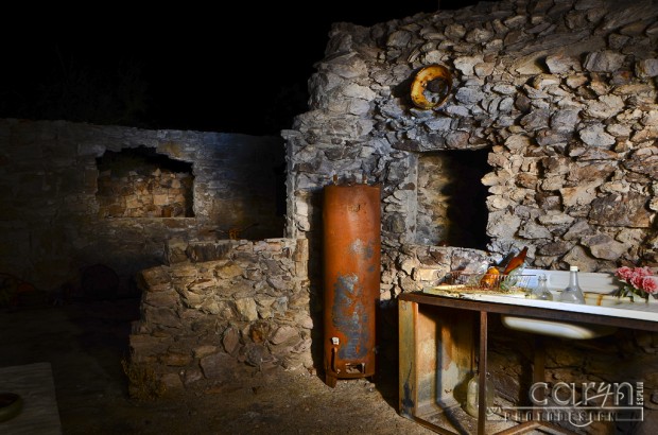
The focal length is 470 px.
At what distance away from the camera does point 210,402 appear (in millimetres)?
4387

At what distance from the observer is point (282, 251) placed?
5.10 meters

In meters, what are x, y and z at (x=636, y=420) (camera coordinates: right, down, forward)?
(2.26, 1.49, 3.49)

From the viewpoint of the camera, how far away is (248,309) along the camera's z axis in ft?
16.2

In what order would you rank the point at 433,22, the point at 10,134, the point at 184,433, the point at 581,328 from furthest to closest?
the point at 10,134 → the point at 433,22 → the point at 184,433 → the point at 581,328

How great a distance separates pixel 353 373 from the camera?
182 inches

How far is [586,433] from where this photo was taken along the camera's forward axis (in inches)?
149

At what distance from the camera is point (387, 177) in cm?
502

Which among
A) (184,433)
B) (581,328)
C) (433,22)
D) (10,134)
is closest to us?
(581,328)

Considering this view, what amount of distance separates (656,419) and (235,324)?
12.0 ft

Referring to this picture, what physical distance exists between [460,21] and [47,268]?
7.04 m

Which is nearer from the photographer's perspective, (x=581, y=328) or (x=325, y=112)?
(x=581, y=328)

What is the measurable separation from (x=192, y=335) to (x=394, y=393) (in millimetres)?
2065

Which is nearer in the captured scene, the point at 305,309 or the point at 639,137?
the point at 639,137

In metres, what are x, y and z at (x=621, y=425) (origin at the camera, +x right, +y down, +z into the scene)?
(2.22, 1.58, 3.60)

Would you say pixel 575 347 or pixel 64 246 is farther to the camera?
pixel 64 246

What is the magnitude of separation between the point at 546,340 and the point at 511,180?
1.40 meters

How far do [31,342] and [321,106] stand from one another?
4589 mm

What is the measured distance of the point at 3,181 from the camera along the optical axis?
7301mm

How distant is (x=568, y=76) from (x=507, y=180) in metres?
0.97

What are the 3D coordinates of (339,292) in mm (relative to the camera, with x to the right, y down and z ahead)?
(98, 729, 4621)

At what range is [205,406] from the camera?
430 cm

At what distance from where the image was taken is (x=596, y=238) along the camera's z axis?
3.80 m
